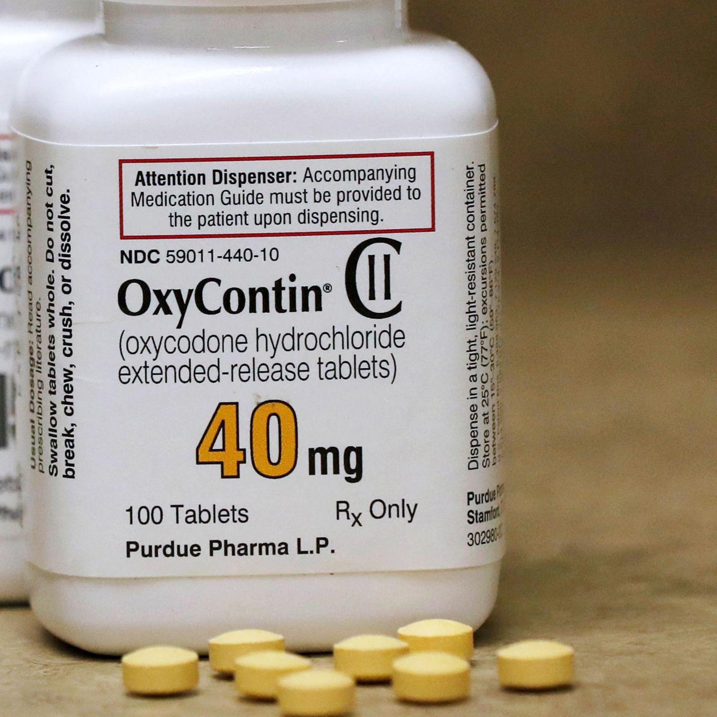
the red-bordered warning box @ <273, 233> estimated length (inches): 1.2
the oxycontin label @ <259, 358> - width (inches): 1.8
depth reading for the oxycontin label @ <259, 358> (inches): 10.8
the yellow pill @ <536, 665> / the oxycontin label @ <259, 358> distance (inches): 1.5
direct distance the cii symbol @ <373, 277>–the red-bordered warning box @ <273, 233> (inches): 0.4
the red-bordered warning box @ <273, 233> camera range (inches): 10.7
